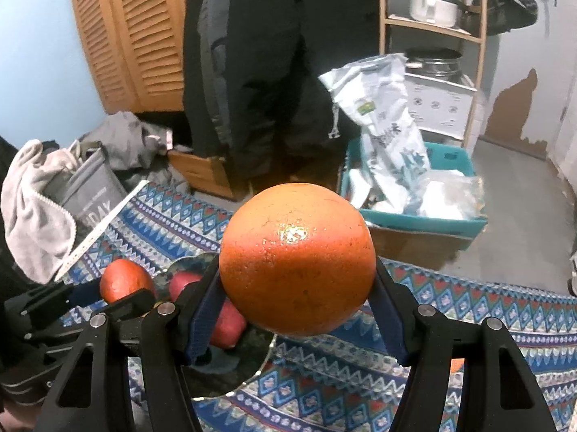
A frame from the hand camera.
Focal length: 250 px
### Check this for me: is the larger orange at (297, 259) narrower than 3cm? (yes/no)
No

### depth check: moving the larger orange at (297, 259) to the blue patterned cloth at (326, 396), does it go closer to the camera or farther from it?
Farther

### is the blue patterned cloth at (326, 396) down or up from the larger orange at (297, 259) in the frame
Down

